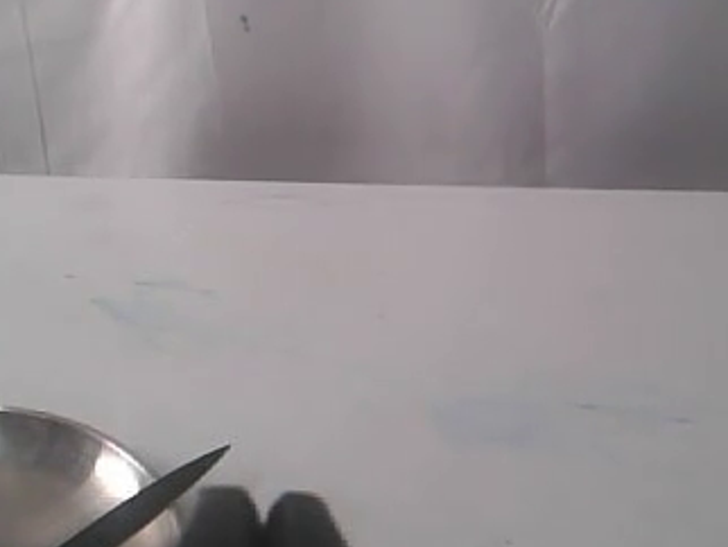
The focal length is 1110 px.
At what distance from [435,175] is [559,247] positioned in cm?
13.9

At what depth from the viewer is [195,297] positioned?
61.8 centimetres

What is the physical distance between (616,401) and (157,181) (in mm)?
417

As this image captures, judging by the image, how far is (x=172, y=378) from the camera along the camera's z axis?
0.535 m

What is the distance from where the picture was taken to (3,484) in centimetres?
44.1

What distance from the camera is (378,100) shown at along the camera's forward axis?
2.415ft

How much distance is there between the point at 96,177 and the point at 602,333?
421 millimetres

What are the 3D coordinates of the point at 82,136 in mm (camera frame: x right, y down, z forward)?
(-207, -101, 808)

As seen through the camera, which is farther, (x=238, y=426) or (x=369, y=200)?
(x=369, y=200)

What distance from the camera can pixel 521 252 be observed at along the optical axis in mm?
637

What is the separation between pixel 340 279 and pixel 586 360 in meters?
0.157

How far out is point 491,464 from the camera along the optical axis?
45.7 centimetres

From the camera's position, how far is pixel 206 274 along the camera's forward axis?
0.645m

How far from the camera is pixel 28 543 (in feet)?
1.333

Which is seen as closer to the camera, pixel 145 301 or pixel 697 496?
pixel 697 496

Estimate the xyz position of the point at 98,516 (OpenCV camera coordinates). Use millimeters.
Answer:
(-101, 93, 417)

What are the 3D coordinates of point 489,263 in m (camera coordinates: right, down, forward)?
(0.069, -0.006, 0.628)

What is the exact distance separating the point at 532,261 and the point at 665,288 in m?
0.075

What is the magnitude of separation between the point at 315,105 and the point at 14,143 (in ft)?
0.802

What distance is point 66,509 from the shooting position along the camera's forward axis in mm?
423
